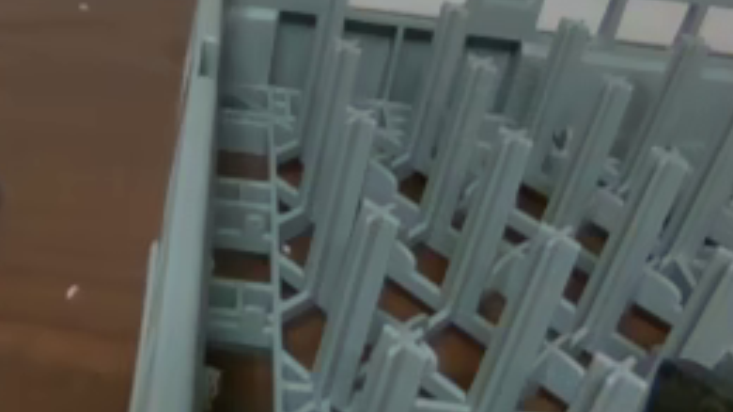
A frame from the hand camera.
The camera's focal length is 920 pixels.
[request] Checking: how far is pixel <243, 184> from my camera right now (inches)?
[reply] 15.5 in, roughly.
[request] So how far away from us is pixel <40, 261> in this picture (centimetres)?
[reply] It's about 35.4 cm away.
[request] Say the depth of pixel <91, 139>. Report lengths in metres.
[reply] I'd estimate 0.430 m.
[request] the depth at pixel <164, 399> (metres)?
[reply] Roughly 0.185 m from the viewpoint.
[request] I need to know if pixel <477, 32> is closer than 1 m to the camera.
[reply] Yes
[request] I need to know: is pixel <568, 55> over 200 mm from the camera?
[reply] Yes
